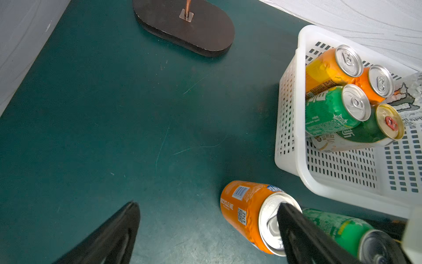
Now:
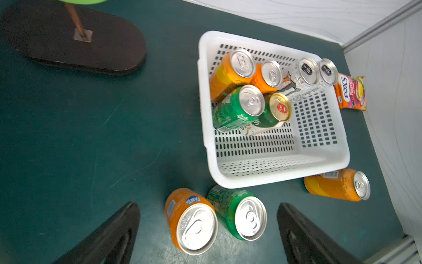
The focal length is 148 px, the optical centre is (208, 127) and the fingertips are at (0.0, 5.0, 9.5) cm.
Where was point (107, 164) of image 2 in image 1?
[177, 131]
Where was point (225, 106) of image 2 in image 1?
[314, 104]
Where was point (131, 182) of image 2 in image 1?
[194, 156]
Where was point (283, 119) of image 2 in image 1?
[392, 136]
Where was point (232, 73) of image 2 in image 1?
[333, 68]
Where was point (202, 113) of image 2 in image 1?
[296, 100]
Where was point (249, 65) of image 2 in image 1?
[355, 65]
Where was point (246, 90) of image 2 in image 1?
[349, 90]
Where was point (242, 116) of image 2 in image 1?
[340, 116]
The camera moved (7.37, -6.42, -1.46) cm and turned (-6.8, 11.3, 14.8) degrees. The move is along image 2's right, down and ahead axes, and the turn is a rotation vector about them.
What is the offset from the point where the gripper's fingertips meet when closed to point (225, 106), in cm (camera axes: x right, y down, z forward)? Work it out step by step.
Match in image 1: (314, 104)
Lens distortion: small
Without the rotation = (314, 104) rotated by (6.8, -11.3, -14.8) degrees = (267, 68)
Shift in x = 267 - 225 = 42 px
Pixels from centre = 267 - 208 = 59 px
Depth = (focal length * move right - pixels from centre * move ahead) / shift = (148 * 7.37 - 59 * (-1.46)) / 42 = (1090.76 - (-86.14)) / 42 = 1176.9 / 42 = 28.0 cm
Right of the camera ≈ 3.1 cm
Down from the camera ≈ -3.9 cm
From the fingertips = (right, down, depth) - fingertips = (3.1, -3.9, 28.0) - (0.0, 5.0, 9.5) = (3.1, -8.9, 18.5) cm
Would closing now pinch that exact spot? no
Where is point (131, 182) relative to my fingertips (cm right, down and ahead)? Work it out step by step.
Match in image 1: (194, 156)
Lens distortion: small
Without the rotation = (194, 156) rotated by (6.8, -11.3, -14.8) degrees = (170, 145)
Shift in x = 170 - 131 = 39 px
Pixels from centre = 170 - 208 = -38 px
Depth = (focal length * move right - pixels from centre * move ahead) / shift = (148 * 7.37 - (-38) * (-1.46)) / 39 = (1090.76 - 55.48) / 39 = 1035.28 / 39 = 26.5 cm
Right of the camera ≈ -13.9 cm
Down from the camera ≈ 9.0 cm
From the fingertips = (right, down, depth) - fingertips = (-13.9, 9.0, 26.5) - (0.0, 5.0, 9.5) = (-13.9, 4.0, 17.0) cm
Would closing now pinch that exact spot? no
